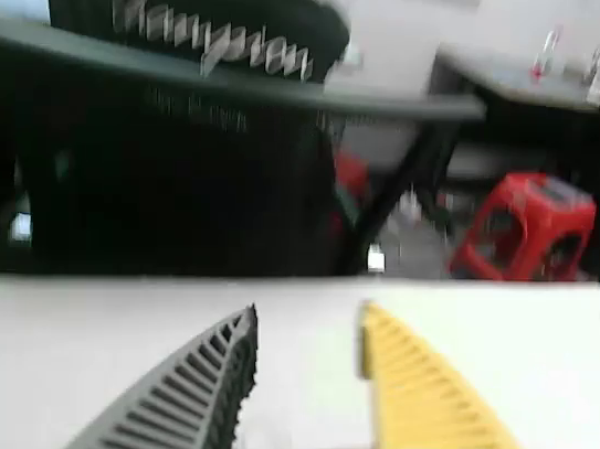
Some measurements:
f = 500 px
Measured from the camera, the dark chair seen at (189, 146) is 50.0 cm away.
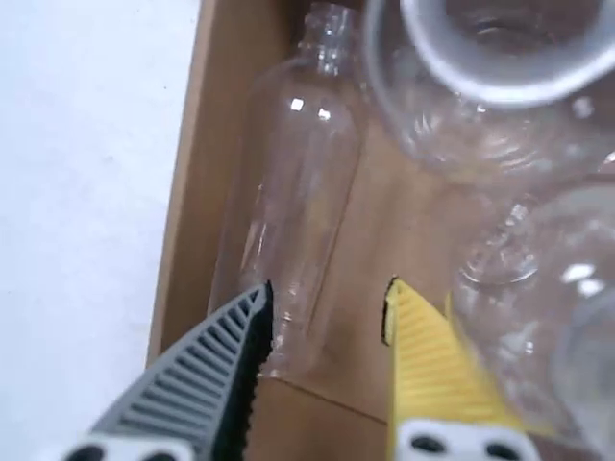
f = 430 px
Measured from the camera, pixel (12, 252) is 22.9 cm away.
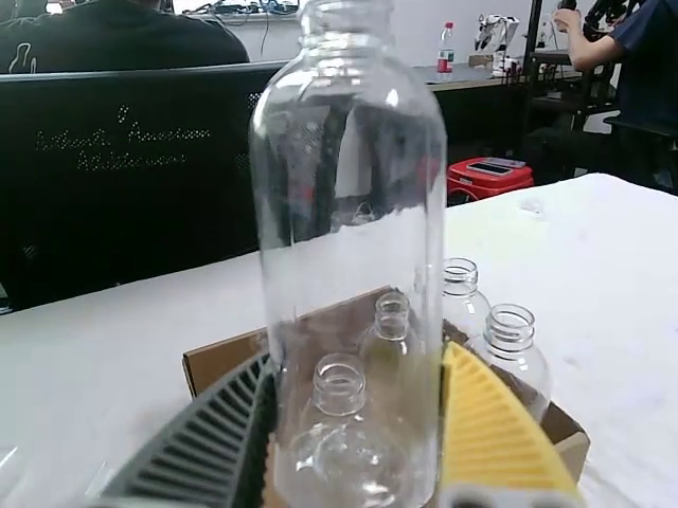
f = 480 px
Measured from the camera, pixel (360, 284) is 10.5 cm away.
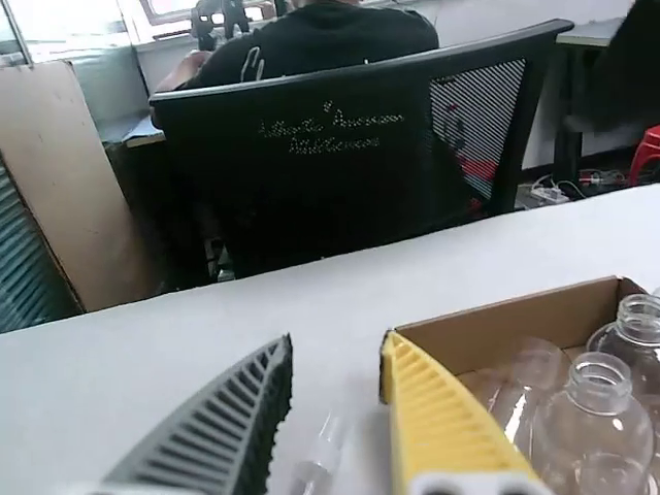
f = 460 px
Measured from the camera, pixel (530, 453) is 26.6 cm away.
